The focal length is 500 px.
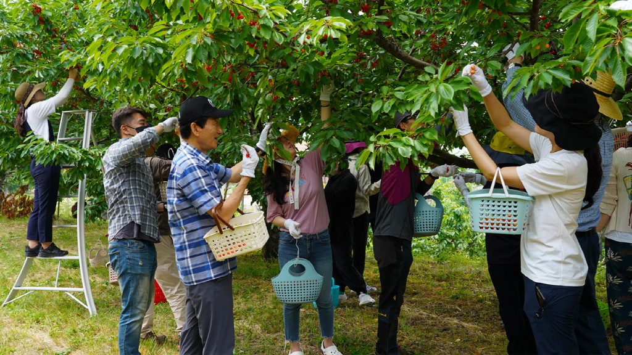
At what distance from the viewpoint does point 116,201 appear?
10.7 ft

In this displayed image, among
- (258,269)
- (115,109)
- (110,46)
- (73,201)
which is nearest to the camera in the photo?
(110,46)

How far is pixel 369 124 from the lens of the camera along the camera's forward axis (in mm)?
3436

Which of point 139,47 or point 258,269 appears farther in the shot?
point 258,269

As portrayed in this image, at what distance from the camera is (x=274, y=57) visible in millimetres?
3189

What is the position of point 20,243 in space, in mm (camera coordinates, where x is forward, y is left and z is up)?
(9273, 5441, -1220)

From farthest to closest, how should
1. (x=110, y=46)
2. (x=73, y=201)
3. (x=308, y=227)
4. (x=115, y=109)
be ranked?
(x=73, y=201), (x=115, y=109), (x=308, y=227), (x=110, y=46)

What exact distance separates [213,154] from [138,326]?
2.51 metres

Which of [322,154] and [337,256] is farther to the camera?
[337,256]

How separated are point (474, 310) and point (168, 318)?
10.7 ft

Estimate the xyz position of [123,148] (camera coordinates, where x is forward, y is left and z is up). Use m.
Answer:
(3.13, 1.20, 0.18)

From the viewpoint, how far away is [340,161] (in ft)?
12.8

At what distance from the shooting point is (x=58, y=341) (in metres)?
4.36

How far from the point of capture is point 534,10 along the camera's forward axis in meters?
2.99

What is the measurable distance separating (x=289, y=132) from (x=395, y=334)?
1.75 m

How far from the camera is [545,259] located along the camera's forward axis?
8.10 ft

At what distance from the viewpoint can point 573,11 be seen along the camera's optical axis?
203 centimetres

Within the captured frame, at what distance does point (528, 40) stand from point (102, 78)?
2847mm

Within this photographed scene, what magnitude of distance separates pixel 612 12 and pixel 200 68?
229cm

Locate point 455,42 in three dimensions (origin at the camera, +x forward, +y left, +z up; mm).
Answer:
(3801, -1049, 1016)

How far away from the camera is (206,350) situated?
272 cm

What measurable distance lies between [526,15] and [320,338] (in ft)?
10.1

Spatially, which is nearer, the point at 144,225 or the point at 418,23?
the point at 144,225
